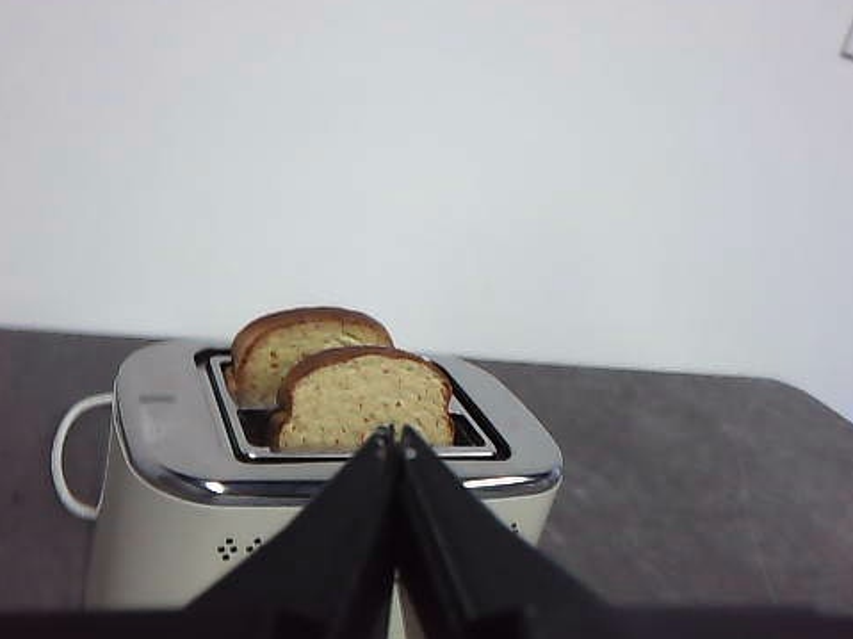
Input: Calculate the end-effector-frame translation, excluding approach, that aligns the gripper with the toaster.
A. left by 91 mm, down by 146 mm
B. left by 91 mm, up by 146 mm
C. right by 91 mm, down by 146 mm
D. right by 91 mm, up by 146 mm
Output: A
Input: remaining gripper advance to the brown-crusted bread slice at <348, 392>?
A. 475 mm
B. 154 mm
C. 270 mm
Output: C
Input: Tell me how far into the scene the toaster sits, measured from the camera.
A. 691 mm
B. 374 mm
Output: B
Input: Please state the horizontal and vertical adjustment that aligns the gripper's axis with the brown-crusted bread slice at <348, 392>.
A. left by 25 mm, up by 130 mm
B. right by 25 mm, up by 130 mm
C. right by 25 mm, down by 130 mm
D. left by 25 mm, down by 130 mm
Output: D
